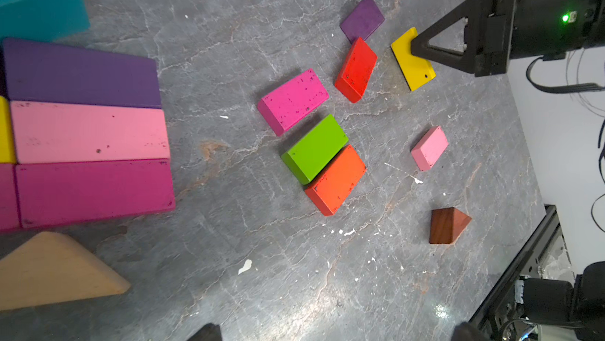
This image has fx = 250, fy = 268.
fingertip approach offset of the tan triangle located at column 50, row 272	0.7 inches
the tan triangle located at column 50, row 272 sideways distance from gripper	left: 4.8 inches
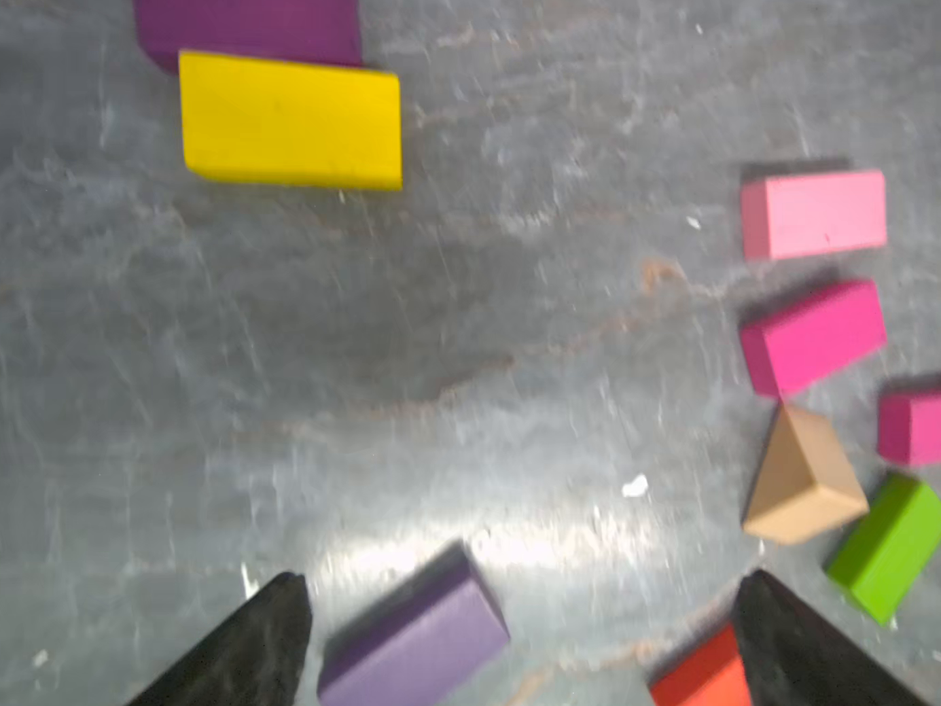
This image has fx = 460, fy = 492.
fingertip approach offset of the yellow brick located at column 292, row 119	3.4 inches
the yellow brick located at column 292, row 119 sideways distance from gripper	left: 2.6 inches
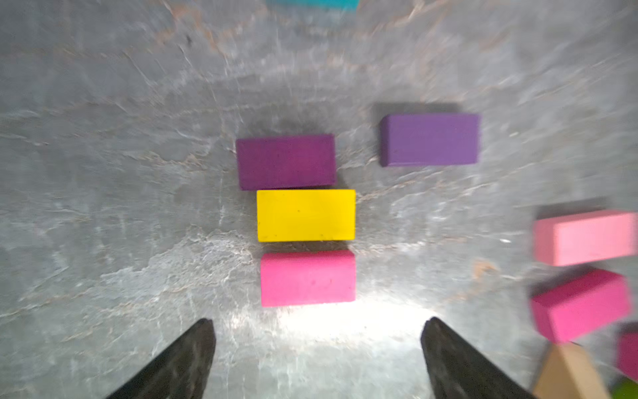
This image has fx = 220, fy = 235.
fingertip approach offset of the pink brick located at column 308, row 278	1.6 inches
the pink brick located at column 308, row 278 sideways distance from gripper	left: 0.2 inches
